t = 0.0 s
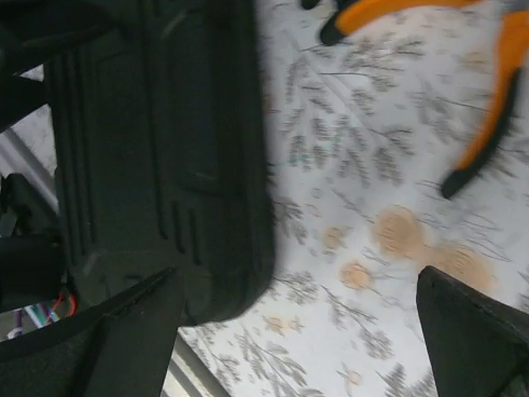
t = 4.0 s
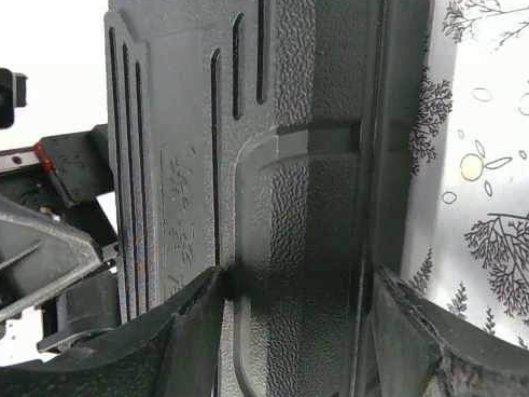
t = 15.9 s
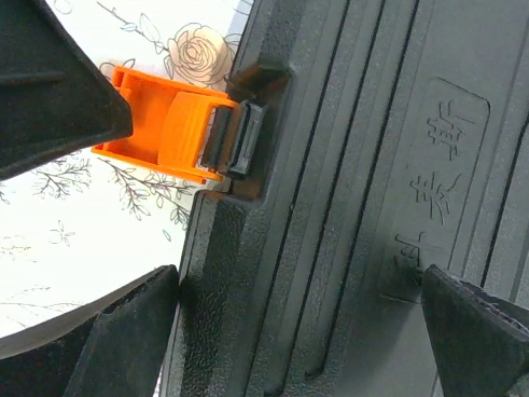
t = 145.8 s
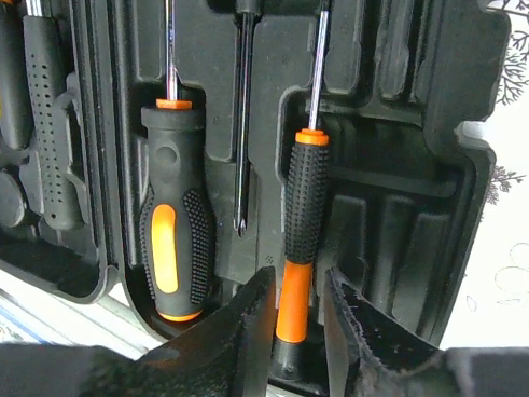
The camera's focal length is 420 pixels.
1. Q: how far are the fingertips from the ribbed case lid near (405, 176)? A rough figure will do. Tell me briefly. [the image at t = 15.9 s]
The distance from the fingertips to the ribbed case lid near (405, 176) is 0.05 m.
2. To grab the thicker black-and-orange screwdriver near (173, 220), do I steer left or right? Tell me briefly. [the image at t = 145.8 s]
To center on the thicker black-and-orange screwdriver near (173, 220), the arm must translate left.
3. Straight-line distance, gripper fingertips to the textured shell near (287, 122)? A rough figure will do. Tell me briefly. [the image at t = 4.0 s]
From the end effector fingertips to the textured shell near (287, 122) it is 0.06 m.
